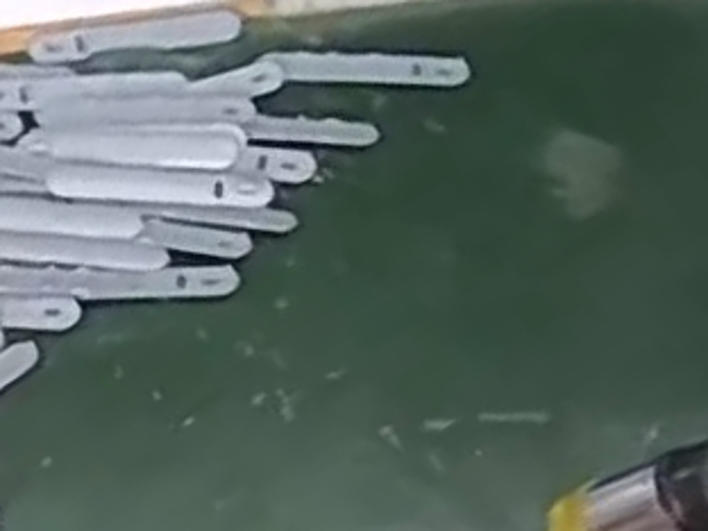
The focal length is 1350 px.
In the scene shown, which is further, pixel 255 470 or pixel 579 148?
pixel 579 148

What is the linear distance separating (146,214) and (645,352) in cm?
21.5

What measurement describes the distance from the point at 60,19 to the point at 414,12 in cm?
16.5

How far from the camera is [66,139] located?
59.5 cm

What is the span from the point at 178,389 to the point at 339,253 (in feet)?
0.300

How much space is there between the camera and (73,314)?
0.547 m

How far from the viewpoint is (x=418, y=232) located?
1.913 feet

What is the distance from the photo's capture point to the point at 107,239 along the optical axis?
1.855 feet

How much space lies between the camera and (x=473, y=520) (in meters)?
0.505

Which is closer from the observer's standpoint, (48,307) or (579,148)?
(48,307)

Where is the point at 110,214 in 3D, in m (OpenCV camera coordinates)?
(-0.104, -0.021, 0.572)

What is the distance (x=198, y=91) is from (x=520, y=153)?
0.483 feet

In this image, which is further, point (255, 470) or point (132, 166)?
point (132, 166)

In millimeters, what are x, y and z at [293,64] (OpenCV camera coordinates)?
(-28, -91, 628)

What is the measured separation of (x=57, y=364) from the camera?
0.538 metres

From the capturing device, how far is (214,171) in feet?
1.935

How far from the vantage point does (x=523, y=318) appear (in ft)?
1.826

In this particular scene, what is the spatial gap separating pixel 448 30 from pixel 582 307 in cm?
15.7

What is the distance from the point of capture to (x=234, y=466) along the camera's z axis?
520 mm

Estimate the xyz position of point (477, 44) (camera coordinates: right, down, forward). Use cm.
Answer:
(5.6, -10.1, 63.6)

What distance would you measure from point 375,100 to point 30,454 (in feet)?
0.741
